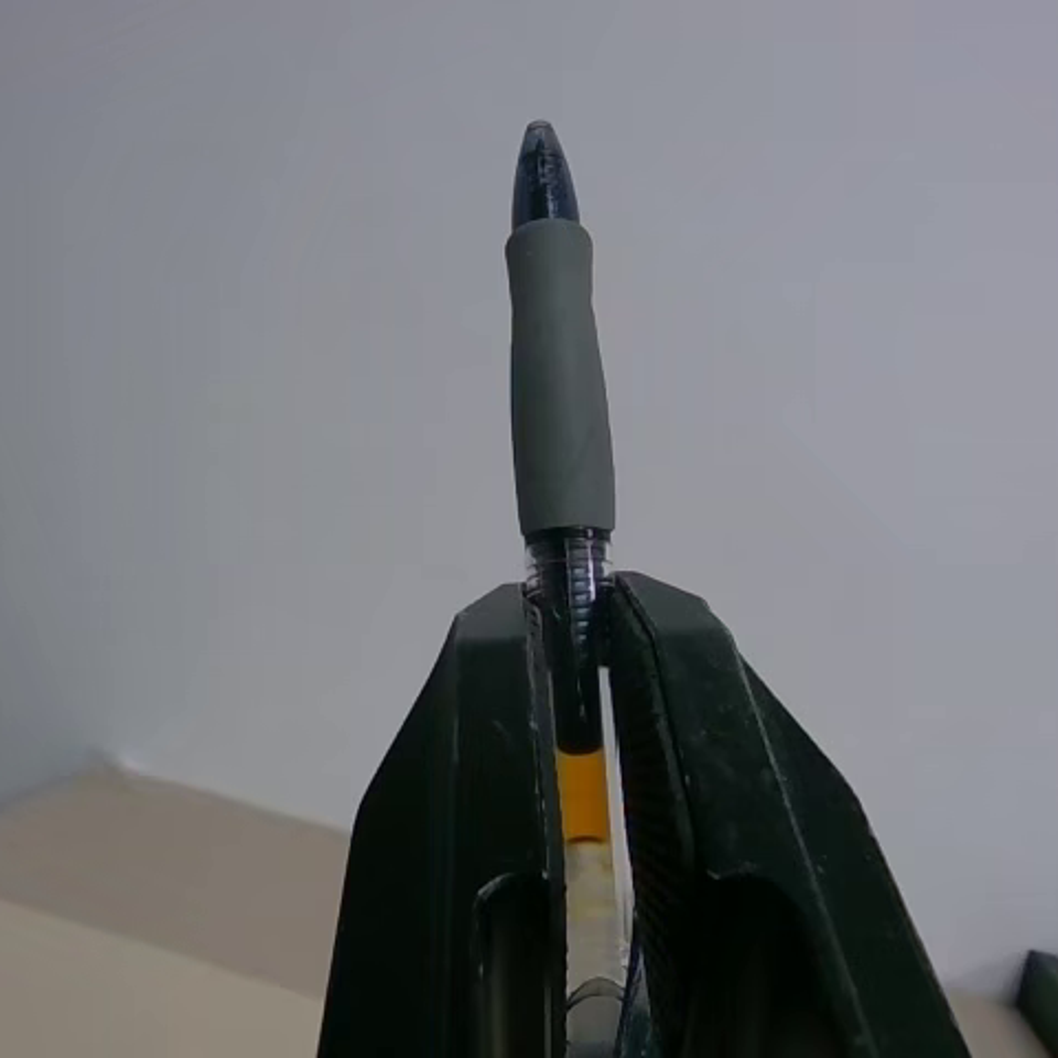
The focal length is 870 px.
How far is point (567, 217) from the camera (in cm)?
11.9
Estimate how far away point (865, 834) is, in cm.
6.2
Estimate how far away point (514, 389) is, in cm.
11.5
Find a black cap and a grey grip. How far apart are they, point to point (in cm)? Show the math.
Black cap: pixel (543, 192), depth ~ 12.0 cm
Grey grip: pixel (563, 450), depth ~ 10.7 cm
Gap in the image plane ~ 3.7 cm
Depth gap = 12.0 - 10.7 = 1.3 cm
Total distance = sqrt(gap in the image plane**2 + depth gap**2) = sqrt(3.7**2 + 1.3**2) = 3.9 cm
